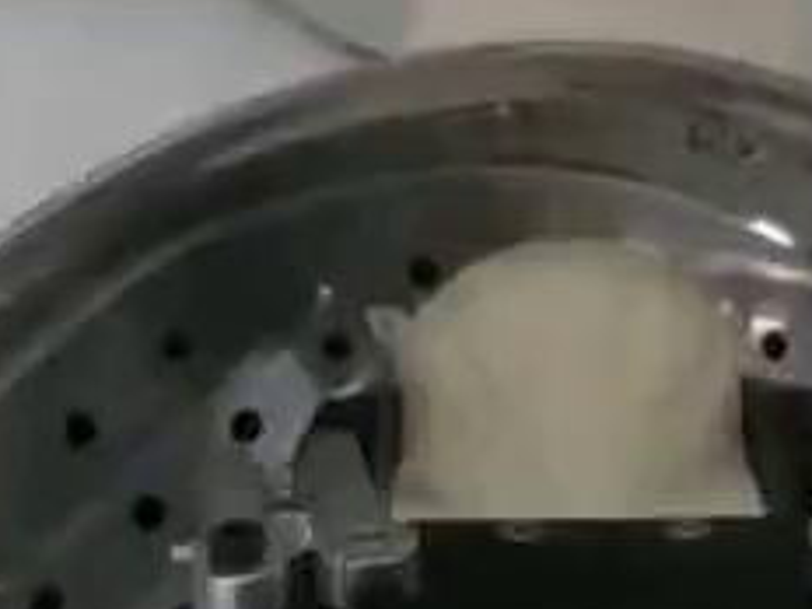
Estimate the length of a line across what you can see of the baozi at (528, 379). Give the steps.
Actual span ≈ 5.9 cm
Edge pixels: (400, 379), (740, 379)
Span in the image = 740 - 400 = 340 px
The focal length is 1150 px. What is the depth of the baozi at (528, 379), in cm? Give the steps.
Distance = focal length × actual span / span in the image = 1150 × 5.9 / 340 = 20.0 cm
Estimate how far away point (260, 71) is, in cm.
40.6
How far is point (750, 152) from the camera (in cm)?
21.4
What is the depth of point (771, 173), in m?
0.219
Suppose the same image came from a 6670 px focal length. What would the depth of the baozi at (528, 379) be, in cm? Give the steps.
Distance = focal length × actual span / span in the image = 6670 × 5.9 / 340 = 115.7 cm
